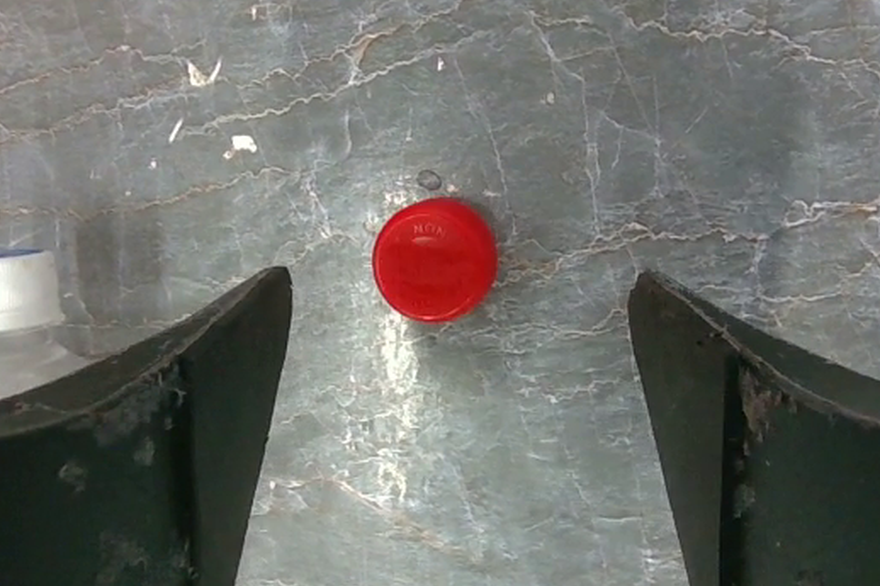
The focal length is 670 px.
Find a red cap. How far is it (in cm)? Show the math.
Location: (434, 252)
Opposite edges: (379, 288), (491, 232)
Size in pixels = sqrt((491 - 379)^2 + (288 - 232)^2) = 125 px
Real size ≈ 3.2 cm
Depth = focal length * real size / size in pixels = 670 * 3.2 / 125 = 17.2 cm
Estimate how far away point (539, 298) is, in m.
0.175
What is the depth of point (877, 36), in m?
0.152
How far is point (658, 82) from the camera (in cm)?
16.4
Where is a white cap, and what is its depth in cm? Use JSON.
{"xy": [0, 291], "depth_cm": 16.6}
